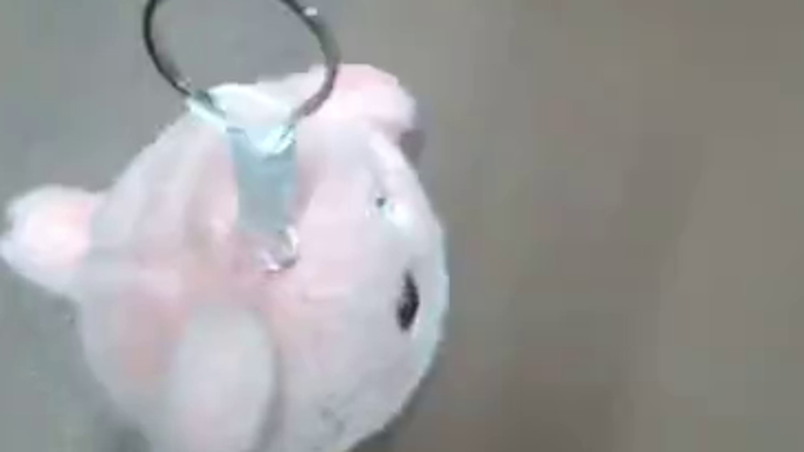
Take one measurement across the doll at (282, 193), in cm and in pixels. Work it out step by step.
True size: about 8.7 cm
Edges: (117, 417), (375, 68)
Size in the image = sqrt((375 - 117)^2 + (417 - 68)^2) = 434 px
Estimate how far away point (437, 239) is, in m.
0.172
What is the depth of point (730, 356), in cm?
23.7
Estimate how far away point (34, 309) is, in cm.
20.5
